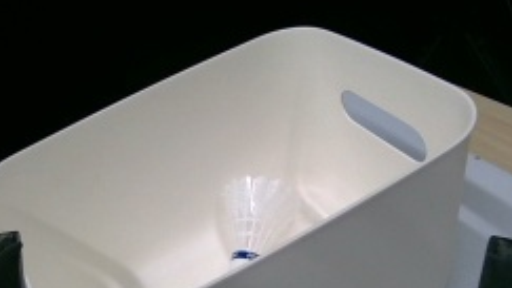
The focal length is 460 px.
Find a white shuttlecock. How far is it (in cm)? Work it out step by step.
Pixel: (260, 196)
Opposite edges: (228, 222), (293, 216)
Apparent size = √((293 − 228)² + (222 − 216)²) = 65 px
True size ≈ 5.7 cm
Distance from the camera = focal length × true size / apparent size = 460 × 5.7 / 65 = 40.3 cm
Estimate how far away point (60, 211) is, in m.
0.34
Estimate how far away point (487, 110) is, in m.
0.46
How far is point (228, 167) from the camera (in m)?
0.38
